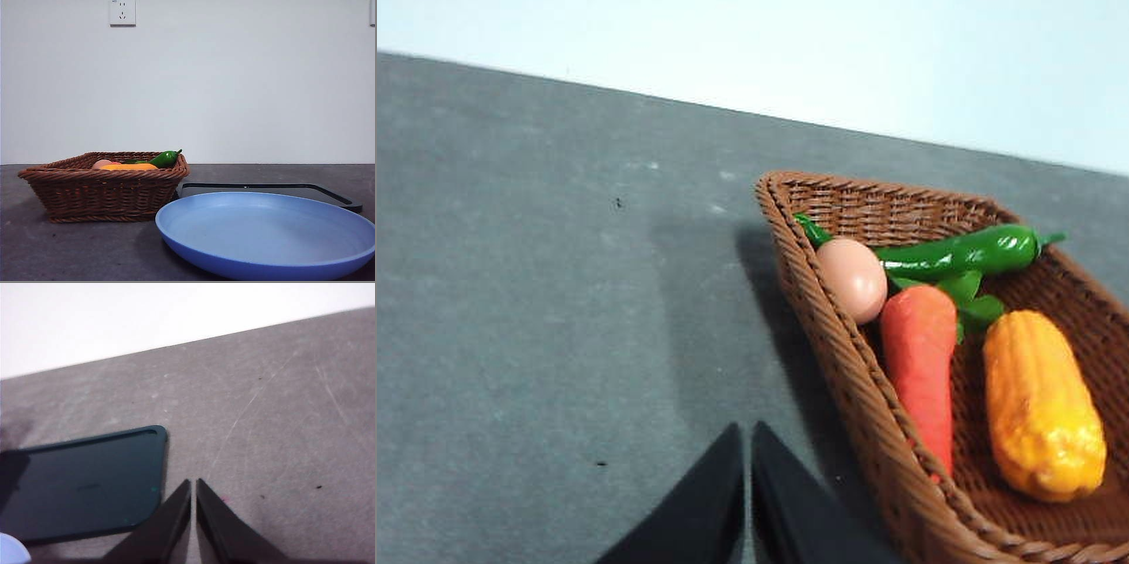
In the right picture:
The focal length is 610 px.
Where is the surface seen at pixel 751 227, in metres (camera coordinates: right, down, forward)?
(-0.001, -0.043, 0.487)

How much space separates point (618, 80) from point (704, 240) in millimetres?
330

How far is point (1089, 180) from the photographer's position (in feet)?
2.674

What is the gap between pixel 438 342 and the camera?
1.001 feet

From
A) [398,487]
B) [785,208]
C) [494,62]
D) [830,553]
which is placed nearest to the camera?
[830,553]

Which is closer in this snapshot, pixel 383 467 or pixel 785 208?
pixel 383 467

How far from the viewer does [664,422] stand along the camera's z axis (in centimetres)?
29.3

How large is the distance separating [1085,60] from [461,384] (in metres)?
0.791

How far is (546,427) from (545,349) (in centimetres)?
5.4

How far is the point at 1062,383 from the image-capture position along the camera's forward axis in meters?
0.284

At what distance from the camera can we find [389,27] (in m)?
0.627

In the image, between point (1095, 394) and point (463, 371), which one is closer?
point (463, 371)

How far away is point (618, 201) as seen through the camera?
0.477 meters

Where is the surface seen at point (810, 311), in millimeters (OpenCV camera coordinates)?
(29, 15, 310)

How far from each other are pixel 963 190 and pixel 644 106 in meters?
0.359

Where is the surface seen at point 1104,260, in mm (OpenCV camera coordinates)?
(335, -21, 593)

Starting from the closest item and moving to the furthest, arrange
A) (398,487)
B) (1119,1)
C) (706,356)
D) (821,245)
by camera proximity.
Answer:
(398,487), (706,356), (821,245), (1119,1)

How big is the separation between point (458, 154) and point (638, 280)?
0.673ft

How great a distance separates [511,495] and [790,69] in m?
0.592

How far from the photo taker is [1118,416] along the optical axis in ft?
1.087

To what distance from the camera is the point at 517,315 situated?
1.097ft

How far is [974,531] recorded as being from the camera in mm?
196

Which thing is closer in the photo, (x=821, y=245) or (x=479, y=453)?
(x=479, y=453)
